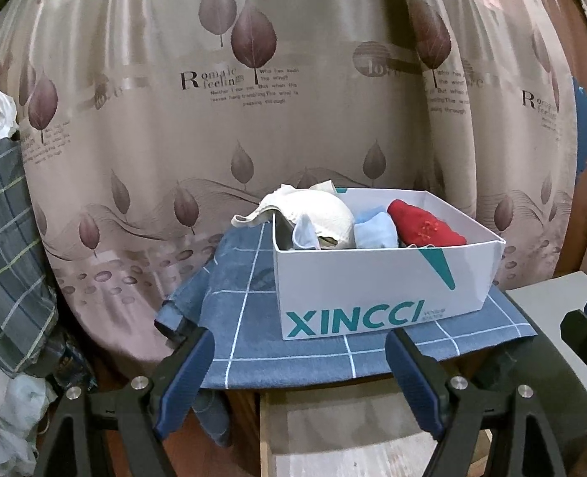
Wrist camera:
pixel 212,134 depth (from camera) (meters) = 0.511
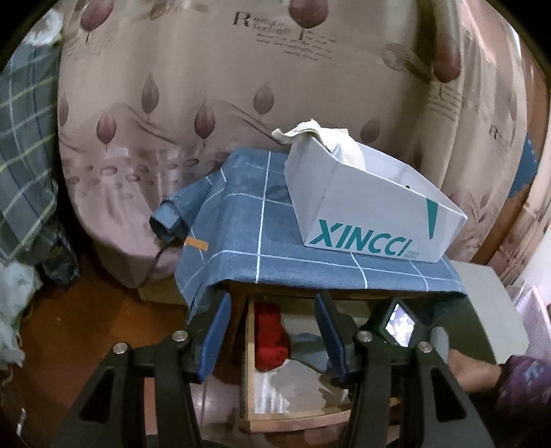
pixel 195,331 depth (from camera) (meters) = 0.082
